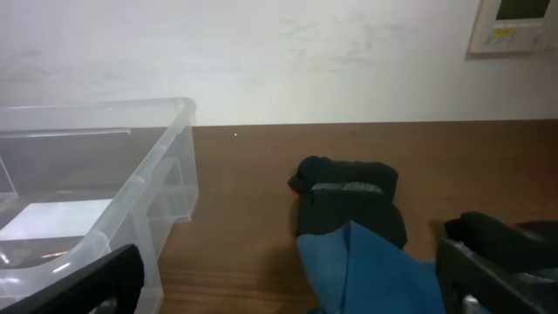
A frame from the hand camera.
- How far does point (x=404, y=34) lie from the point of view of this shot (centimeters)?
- approximately 52.1 cm
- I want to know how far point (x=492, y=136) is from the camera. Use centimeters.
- approximately 54.1 cm
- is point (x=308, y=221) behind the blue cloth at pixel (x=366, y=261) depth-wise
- yep
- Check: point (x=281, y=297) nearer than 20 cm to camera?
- nope
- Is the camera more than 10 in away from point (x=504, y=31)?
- yep
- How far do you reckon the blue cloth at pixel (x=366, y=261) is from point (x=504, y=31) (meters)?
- approximately 0.536 m
